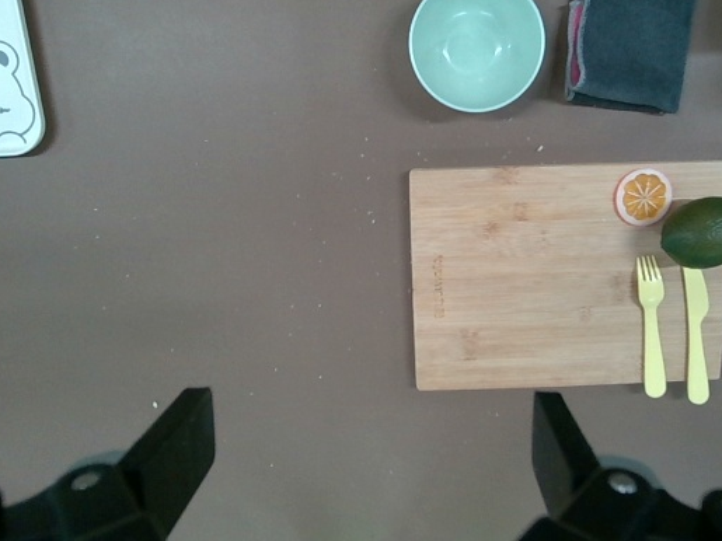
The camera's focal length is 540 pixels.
### How far away is the cutting board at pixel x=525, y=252 from the hand's fingertips? Answer in a sentence.
The gap between the jaw tips and the cutting board is about 407 mm.

